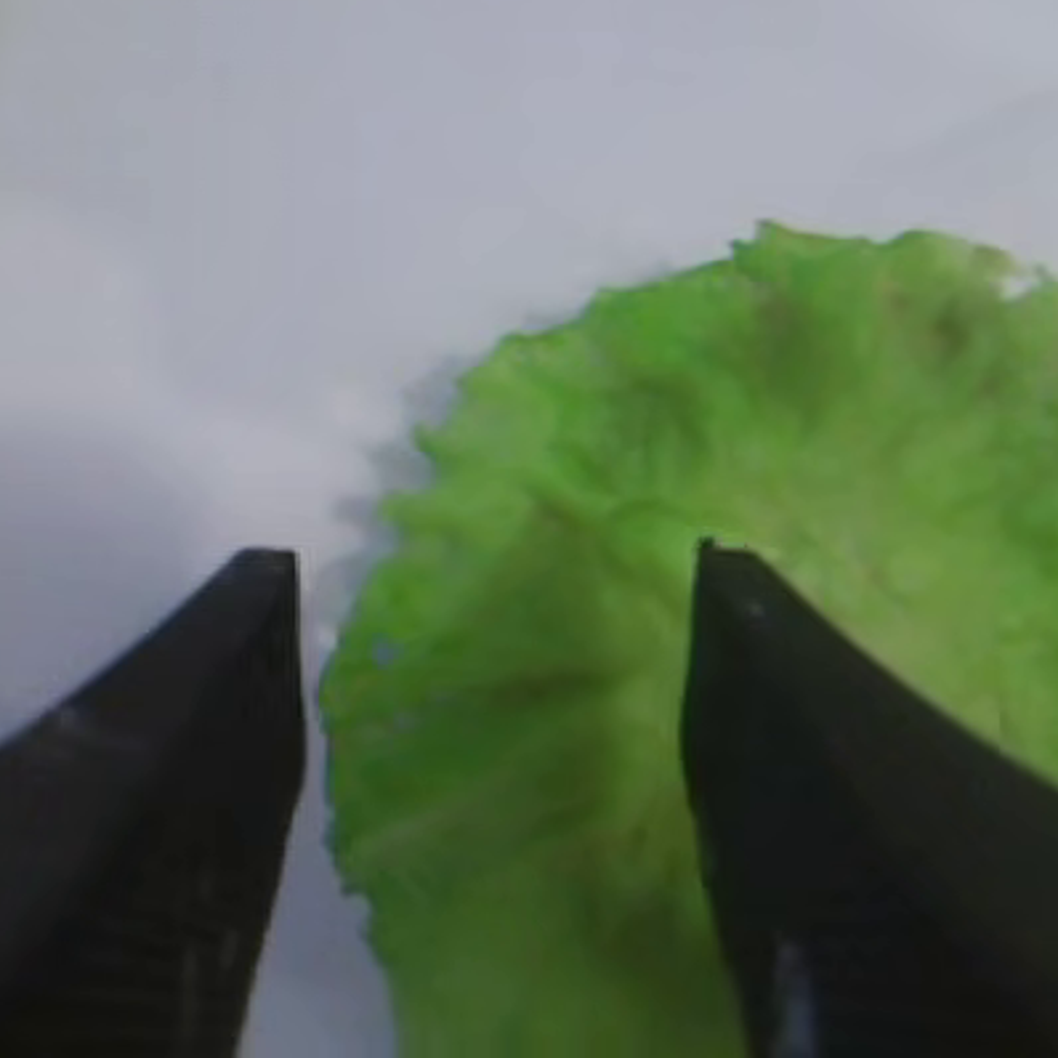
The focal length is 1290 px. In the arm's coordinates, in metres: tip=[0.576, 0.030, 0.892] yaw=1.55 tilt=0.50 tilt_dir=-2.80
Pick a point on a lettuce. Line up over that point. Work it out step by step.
Lettuce: at (1000, 485)
Where the gripper would land: (539, 616)
Offset right in the picture ≈ 0.053 m
Offset up in the picture ≈ 0.015 m
Picture right, in the arm's axes = (cos(yaw), sin(yaw)) = (cos(1.55), sin(1.55)) = (0.021, 1.000)
Picture up, in the arm's axes = (-sin(yaw), cos(yaw)) = (-1.000, 0.021)
Move = offset right * picture right + offset up * picture up = 0.053 * (0.021, 1.000) + 0.015 * (-1.000, 0.021) = (-0.014, 0.053) m
New position = tip + move = (0.576, 0.030) + (-0.014, 0.053) = (0.562, 0.083) m
Length of the move = sqrt((-0.014)^2 + 0.053^2) = 0.055 m
Lined up to begin with (within 0.02 m)? 0.055 >= 0.02, so no
